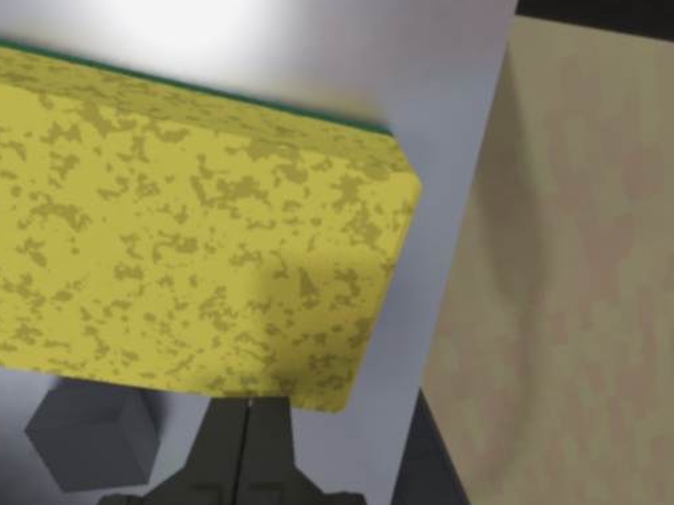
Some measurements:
[request] Moving forward 0.84 inches along where it's aimed, does the hand stay short of the point at (345, 176)?
[reply] no
[request] Forward distance along the gripper's axis, fingertips to the sponge @ (139, 225)?
[reply] approx. 0.4 inches
[request] Tell me whether the jaws would still fall short of the block @ (94, 438) once pushed 2 inches along their axis.
[reply] no
[request] How far does the point at (308, 273) sit from the gripper fingertips?
[reply] approx. 1.5 inches
[request] gripper axis vs the block @ (94, 438): inside 1 inch?
[reply] no
[request] How far do the fingertips need to slide left or right to match up with the sponge @ (139, 225)?
[reply] 0.8 inches left
